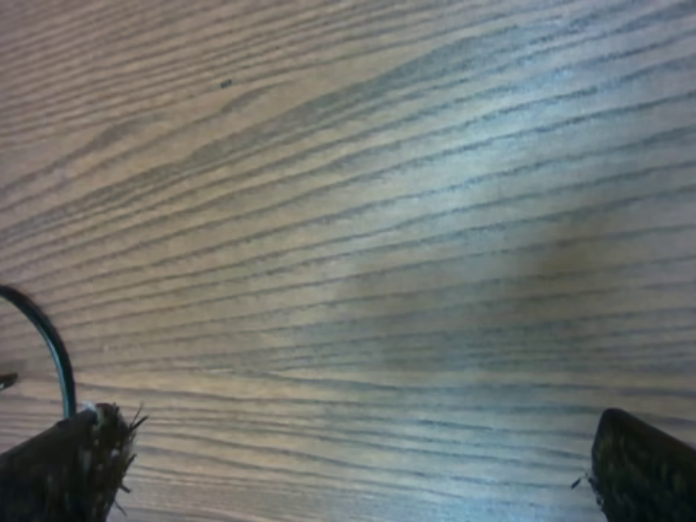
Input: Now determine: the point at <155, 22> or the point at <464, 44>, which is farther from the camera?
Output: The point at <155, 22>.
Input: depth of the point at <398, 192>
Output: 17.8 cm.
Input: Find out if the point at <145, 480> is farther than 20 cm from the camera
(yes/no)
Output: Yes.
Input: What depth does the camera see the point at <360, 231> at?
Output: 18.5 cm.
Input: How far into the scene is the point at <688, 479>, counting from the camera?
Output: 6.8 cm.
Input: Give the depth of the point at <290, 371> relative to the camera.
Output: 20.5 cm.
